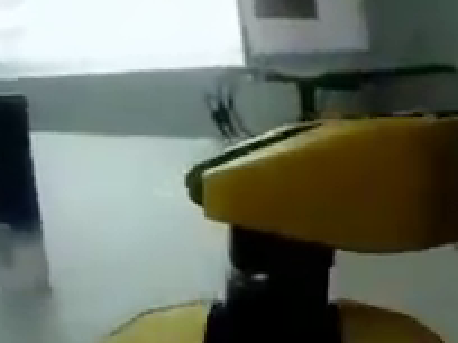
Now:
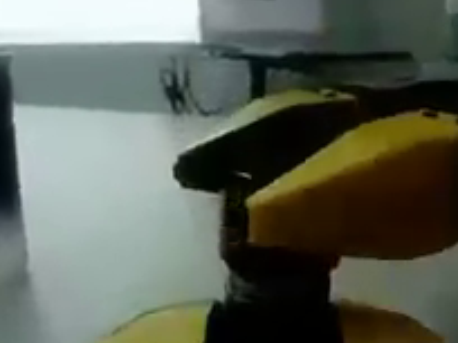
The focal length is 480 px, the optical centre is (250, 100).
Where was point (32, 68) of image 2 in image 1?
[84, 97]
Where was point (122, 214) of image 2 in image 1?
[149, 233]
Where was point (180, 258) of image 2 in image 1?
[192, 273]
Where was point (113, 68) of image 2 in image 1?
[166, 96]
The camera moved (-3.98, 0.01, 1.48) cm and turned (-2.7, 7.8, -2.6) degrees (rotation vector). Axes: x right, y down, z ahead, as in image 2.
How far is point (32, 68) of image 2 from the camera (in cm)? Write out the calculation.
Match in image 1: (84, 97)
Lens distortion: too large to triangulate
Depth ≈ 144.8 cm
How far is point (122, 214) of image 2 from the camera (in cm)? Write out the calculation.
Match in image 1: (149, 233)
Lens distortion: too large to triangulate
Depth ≈ 35.1 cm
